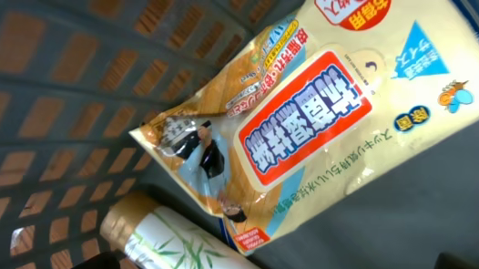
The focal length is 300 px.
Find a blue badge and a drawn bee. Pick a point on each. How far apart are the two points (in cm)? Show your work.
Blue badge: at (419, 60), depth ~ 16.2 cm
Drawn bee: at (455, 96), depth ~ 16.5 cm
Gap in the image plane ~ 2.9 cm
Depth gap = 16.5 - 16.2 = 0.3 cm
Straight-line distance = sqrt(gap in the image plane**2 + depth gap**2) = sqrt(2.9**2 + 0.3**2) = 2.9 cm
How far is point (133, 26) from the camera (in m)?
0.139
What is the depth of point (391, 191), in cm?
20.6
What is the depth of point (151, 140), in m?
0.198
